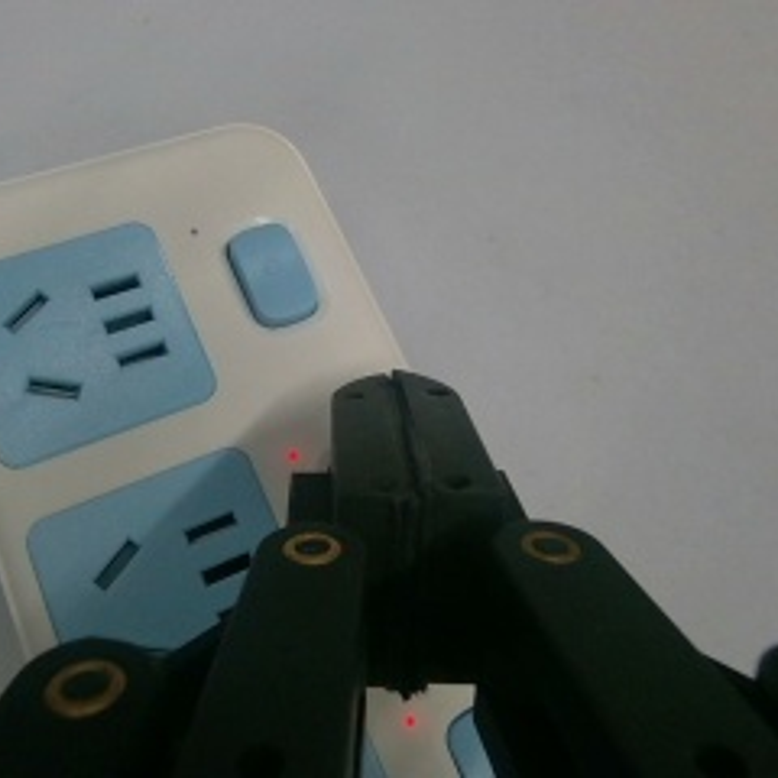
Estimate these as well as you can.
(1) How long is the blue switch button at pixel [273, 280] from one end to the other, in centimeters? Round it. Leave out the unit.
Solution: 2
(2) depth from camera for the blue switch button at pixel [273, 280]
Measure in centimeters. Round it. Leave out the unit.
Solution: 12
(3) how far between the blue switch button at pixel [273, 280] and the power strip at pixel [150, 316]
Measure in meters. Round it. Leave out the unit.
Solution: 0.02
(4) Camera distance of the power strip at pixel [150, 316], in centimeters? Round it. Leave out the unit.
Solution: 12
